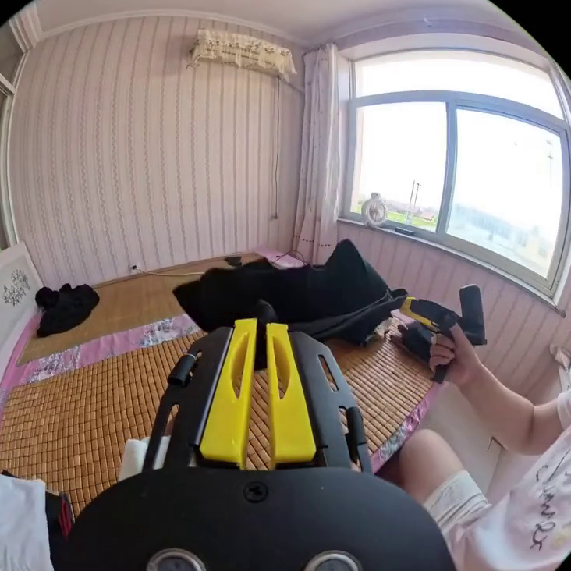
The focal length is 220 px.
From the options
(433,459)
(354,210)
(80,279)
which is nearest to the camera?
(433,459)

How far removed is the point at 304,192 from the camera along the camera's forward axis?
233.7 cm

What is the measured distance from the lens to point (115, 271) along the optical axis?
1529 mm

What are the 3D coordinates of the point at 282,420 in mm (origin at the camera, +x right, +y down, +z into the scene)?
(0, 45, 64)

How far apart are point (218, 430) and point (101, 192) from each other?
2.030 metres

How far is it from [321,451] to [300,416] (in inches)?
0.57

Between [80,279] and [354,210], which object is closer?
[80,279]

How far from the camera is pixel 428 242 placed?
5.312 ft

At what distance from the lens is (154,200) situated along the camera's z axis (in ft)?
5.175

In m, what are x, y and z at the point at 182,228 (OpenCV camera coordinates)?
(-0.906, -0.540, 1.819)

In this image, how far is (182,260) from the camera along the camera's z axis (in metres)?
1.912

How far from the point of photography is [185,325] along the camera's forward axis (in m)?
1.006

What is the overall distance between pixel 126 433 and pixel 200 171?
6.483ft

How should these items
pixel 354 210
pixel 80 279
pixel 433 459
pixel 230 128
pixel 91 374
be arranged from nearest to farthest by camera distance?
pixel 433 459, pixel 91 374, pixel 80 279, pixel 230 128, pixel 354 210

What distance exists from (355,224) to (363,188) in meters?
0.442

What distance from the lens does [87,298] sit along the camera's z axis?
3.665 feet

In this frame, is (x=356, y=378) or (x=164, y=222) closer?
(x=356, y=378)

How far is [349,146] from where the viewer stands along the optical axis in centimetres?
206.9

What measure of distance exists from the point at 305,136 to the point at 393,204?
1.159m

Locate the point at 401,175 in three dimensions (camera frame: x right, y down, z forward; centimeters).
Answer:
(109.2, -106.2, 180.7)

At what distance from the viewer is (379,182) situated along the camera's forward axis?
199.9cm

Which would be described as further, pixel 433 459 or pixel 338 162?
pixel 338 162

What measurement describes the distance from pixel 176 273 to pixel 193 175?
0.877 m
